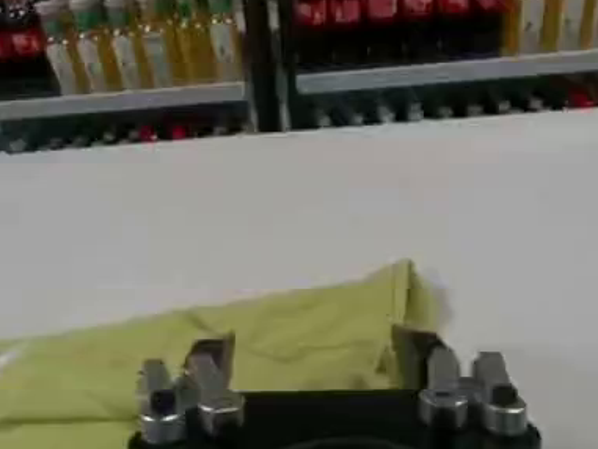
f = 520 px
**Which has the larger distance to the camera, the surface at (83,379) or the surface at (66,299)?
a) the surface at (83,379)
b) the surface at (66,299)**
b) the surface at (66,299)

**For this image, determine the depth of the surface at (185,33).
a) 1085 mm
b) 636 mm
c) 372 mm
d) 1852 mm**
a) 1085 mm

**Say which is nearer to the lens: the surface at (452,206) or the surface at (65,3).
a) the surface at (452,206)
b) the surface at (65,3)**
a) the surface at (452,206)

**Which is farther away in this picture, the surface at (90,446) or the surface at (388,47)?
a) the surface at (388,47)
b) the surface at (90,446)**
a) the surface at (388,47)

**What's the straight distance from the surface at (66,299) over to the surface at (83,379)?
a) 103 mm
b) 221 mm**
a) 103 mm

